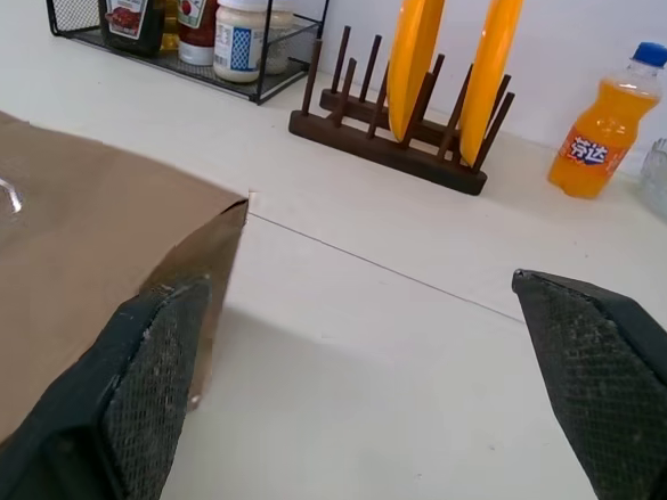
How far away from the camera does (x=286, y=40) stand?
57.2cm

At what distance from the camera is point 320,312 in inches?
10.85

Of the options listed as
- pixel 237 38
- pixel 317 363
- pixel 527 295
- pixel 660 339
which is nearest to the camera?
pixel 660 339

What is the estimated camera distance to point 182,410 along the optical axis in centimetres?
8.5

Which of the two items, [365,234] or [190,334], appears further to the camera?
[365,234]

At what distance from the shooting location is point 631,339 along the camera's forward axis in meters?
0.07

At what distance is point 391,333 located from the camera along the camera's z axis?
27.6cm

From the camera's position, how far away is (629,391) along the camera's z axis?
2.65 inches

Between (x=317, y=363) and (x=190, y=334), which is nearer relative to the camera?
(x=190, y=334)

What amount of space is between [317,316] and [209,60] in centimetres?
44.0

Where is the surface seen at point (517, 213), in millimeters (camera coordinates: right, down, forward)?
(181, -36, 450)

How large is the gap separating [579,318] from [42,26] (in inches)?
28.21

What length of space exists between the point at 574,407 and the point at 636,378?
0.02 metres

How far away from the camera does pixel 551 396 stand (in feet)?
0.30

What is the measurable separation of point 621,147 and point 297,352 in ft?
1.41

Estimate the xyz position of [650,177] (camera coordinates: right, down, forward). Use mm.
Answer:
(364, -84, 527)

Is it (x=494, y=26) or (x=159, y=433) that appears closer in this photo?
(x=159, y=433)

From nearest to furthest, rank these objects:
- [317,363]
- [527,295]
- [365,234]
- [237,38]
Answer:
[527,295], [317,363], [365,234], [237,38]

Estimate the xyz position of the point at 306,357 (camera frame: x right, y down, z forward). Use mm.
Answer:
(-15, 58, 244)

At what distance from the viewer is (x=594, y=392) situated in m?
0.08

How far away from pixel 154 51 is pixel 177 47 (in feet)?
0.13

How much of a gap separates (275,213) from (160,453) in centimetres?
28.6

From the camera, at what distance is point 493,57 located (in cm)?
38.4
